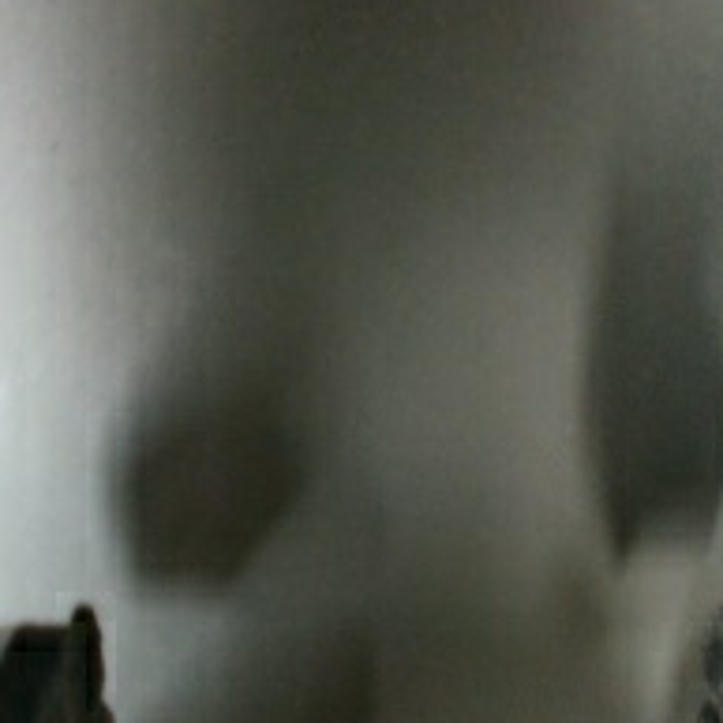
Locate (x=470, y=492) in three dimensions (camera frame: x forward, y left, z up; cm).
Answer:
(8.9, -1.6, -1.1)

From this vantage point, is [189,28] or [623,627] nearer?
[189,28]

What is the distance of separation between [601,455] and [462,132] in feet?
0.114

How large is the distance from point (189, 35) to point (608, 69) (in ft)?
0.169

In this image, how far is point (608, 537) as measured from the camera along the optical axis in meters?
0.091

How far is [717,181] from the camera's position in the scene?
0.077 m

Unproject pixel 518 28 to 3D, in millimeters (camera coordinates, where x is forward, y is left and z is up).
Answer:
(72, -19, 23)

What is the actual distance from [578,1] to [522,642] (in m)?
0.056

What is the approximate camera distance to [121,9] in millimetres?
71

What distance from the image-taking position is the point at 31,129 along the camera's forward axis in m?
0.075

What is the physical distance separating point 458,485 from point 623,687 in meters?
0.036

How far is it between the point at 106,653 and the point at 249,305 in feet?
0.141

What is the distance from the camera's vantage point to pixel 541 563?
92mm

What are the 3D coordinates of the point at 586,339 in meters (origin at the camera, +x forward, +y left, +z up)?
(0.082, -0.031, 0.002)

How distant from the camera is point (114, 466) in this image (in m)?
0.087

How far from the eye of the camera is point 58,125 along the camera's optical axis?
2.93 inches

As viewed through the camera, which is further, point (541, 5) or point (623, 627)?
point (623, 627)

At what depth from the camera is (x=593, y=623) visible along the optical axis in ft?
0.311

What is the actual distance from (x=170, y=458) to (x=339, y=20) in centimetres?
4.3

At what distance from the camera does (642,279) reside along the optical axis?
8.0 cm
